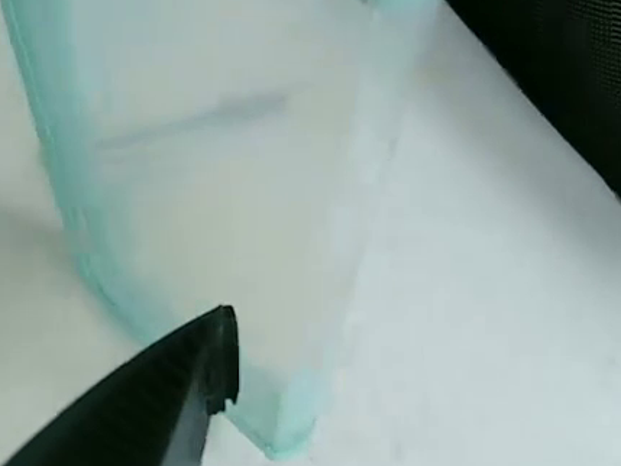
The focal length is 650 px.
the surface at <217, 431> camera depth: 29 cm.
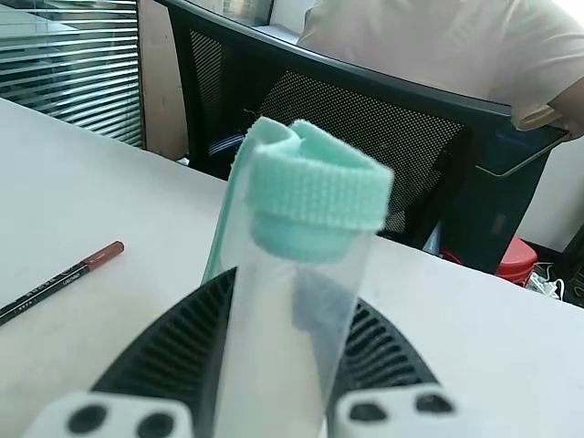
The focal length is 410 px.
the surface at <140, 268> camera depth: 31 cm.
